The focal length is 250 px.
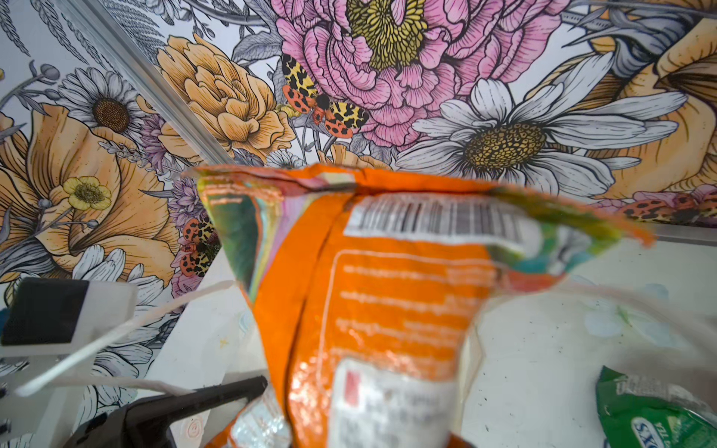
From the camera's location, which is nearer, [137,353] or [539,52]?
[539,52]

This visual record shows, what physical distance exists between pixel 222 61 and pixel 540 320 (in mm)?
635

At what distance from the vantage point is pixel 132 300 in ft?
0.508

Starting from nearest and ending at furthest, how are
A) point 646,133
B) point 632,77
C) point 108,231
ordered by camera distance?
point 632,77 → point 646,133 → point 108,231

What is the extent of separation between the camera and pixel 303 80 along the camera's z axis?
1.327 ft

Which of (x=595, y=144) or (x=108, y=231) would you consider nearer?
(x=595, y=144)

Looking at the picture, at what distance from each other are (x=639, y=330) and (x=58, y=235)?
2.910ft

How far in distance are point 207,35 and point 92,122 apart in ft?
0.856

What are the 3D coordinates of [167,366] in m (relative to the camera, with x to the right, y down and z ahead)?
(-0.381, 0.249, 0.520)

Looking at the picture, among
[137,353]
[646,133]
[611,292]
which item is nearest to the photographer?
[646,133]

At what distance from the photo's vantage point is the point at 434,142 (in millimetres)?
411

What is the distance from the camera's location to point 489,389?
0.342 meters

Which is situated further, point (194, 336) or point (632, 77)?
point (194, 336)

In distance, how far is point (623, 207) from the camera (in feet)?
1.281

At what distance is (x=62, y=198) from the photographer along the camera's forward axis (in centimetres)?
42.5

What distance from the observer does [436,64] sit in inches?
12.47

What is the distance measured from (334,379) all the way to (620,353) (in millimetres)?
446

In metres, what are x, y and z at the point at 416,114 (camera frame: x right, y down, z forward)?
(0.099, -0.175, 0.381)

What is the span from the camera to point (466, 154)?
409 mm

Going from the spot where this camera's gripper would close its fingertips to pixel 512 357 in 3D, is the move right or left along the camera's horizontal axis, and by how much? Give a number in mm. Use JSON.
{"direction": "right", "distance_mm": 228}

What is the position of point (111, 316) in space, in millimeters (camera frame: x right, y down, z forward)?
(-138, 42, 144)

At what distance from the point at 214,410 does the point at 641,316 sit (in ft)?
1.655

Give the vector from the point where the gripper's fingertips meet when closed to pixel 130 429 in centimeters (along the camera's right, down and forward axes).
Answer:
(-11.6, 4.4, 3.8)

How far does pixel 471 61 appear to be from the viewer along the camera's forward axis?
301 mm

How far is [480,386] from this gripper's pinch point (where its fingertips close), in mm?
340

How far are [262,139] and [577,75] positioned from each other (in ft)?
1.743

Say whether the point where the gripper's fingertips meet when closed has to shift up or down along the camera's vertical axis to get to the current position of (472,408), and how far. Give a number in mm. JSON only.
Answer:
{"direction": "down", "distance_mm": 164}
